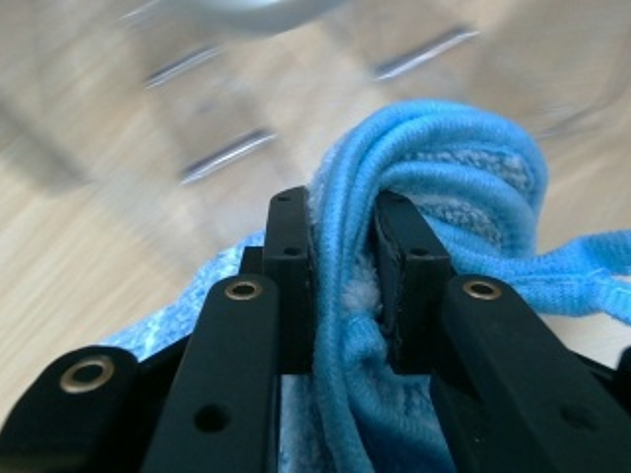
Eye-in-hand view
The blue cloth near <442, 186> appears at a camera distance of 0.10 meters.
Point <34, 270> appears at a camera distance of 0.18 meters.
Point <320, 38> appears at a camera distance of 0.22 meters.
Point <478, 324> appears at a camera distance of 0.06 meters.
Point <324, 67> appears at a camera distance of 0.21 meters.
